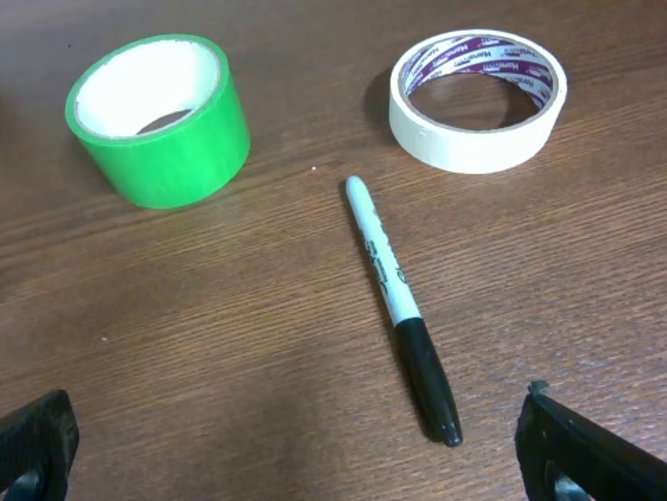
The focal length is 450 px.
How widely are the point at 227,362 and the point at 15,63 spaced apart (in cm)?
32.7

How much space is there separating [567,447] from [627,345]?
0.136 m

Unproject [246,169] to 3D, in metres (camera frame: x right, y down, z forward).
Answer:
(-0.051, -0.047, 0.260)

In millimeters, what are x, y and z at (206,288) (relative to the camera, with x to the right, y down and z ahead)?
(-63, 19, 220)

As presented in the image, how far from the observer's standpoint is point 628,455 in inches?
2.81

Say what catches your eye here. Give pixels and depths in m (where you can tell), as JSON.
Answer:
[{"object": "green tape roll", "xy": [159, 117]}, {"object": "white tape roll", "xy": [478, 100], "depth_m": 0.274}, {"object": "black-capped marker", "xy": [400, 305], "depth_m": 0.197}]

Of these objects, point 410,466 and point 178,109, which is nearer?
point 410,466

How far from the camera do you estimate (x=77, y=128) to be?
8.54 inches

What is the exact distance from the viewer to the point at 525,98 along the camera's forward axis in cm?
27.2

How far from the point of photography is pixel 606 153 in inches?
9.68

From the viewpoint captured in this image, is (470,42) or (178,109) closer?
(470,42)

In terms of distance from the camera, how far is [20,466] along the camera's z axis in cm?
7.3

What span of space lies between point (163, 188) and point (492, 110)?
0.192 meters

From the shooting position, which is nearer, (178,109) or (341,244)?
(341,244)

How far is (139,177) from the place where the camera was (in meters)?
0.227

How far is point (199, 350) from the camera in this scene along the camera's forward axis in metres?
0.203

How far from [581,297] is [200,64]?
0.230 metres

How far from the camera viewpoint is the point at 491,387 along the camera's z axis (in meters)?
0.186
